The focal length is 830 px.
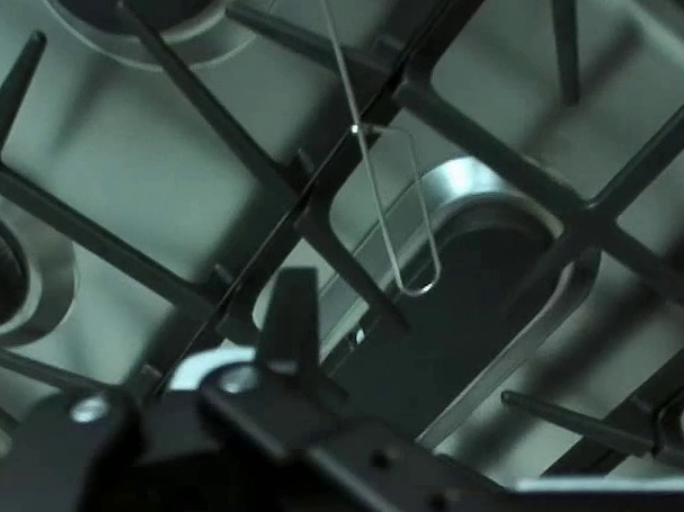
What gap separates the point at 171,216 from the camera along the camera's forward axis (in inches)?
18.49

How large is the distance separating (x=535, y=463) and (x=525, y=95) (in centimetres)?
22.6

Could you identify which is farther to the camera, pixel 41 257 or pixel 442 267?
pixel 41 257

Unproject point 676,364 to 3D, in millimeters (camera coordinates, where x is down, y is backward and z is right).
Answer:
(54, -414, 169)

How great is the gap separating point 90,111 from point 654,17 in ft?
0.950

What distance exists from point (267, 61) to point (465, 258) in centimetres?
14.3

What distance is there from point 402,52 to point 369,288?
11.9cm

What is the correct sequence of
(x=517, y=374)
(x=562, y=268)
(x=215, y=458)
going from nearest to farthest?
(x=215, y=458), (x=562, y=268), (x=517, y=374)

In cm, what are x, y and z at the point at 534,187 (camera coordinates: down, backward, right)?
(-3.0, -35.0, 8.3)

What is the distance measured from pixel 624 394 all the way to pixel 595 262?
85 millimetres

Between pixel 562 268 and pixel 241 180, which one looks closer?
pixel 562 268

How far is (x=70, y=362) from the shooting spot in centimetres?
52.8

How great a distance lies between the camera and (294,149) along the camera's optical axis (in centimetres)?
43.8

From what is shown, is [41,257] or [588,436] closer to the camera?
[588,436]

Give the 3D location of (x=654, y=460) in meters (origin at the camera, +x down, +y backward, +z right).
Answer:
(0.102, -0.413, 0.156)

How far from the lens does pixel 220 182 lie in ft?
1.494

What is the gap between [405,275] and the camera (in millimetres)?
441

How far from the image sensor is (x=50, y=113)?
0.451 m

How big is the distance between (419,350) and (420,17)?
0.189 m

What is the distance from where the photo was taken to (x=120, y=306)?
50.5cm

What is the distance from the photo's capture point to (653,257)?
1.179 feet

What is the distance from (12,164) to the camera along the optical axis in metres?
0.467

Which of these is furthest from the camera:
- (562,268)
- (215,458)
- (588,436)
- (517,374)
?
(517,374)
